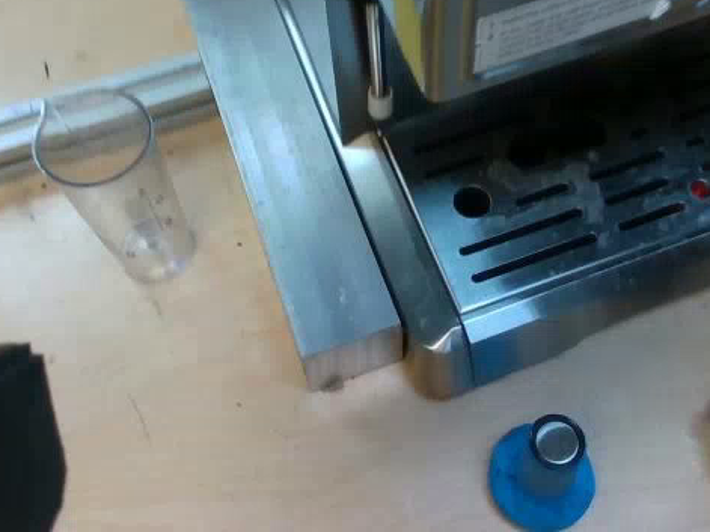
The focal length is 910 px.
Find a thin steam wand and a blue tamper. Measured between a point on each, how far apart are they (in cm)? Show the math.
Thin steam wand: at (376, 51), depth ≈ 41.9 cm
Blue tamper: at (543, 470), depth ≈ 39.0 cm
Gap across the image ≈ 19.7 cm
Depth gap = 41.9 − 39.0 = 2.9 cm
Straight-line distance = √(gap across the image² + depth gap²) = √(19.7² + 2.9²) = 19.9 cm
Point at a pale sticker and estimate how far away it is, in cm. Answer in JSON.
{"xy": [587, 12], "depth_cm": 27.1}
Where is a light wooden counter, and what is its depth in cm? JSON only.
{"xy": [89, 320], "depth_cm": 49.5}
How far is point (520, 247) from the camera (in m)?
0.448
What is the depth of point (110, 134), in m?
0.447
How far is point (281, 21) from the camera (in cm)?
52.8
